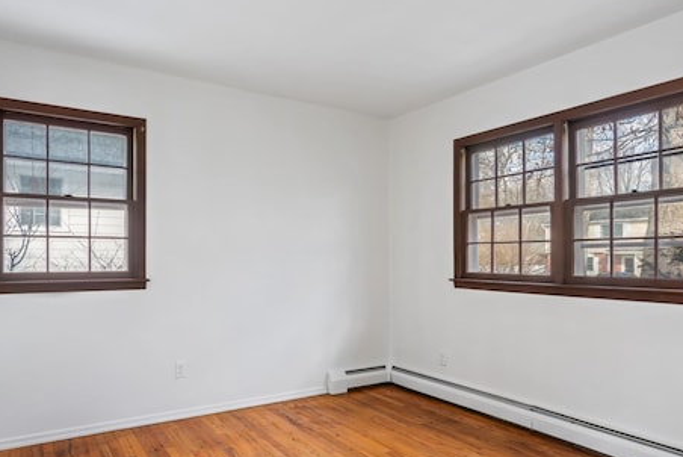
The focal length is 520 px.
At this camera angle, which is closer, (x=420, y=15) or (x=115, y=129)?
(x=420, y=15)

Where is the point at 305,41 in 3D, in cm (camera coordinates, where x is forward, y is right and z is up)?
(346, -24, 122)

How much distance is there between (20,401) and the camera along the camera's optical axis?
3348mm

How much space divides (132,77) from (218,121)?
2.36ft

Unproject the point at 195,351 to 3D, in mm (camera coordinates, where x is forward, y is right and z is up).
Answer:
(4065, -1169, -991)

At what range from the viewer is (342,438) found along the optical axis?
357 cm

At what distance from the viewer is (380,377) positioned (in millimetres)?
5060

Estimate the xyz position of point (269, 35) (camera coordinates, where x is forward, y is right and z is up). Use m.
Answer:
(3.36, -0.46, 1.23)

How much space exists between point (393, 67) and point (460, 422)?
275cm

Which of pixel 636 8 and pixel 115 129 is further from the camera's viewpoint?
pixel 115 129

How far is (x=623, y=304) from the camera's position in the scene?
330 cm

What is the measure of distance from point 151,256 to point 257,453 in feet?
5.44

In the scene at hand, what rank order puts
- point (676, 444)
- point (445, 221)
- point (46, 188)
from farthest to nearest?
1. point (445, 221)
2. point (46, 188)
3. point (676, 444)

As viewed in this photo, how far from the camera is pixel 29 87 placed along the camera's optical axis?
3502 mm

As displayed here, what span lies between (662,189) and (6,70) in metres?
4.25

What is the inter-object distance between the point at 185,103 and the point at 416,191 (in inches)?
88.4

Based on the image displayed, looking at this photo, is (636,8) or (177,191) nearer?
(636,8)

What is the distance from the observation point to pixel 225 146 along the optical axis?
4.32 m

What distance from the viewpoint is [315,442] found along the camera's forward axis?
11.4 ft

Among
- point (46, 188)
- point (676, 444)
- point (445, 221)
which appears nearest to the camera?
point (676, 444)

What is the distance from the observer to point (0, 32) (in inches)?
130

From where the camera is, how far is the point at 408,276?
5.07 metres

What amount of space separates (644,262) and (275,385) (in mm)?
2990
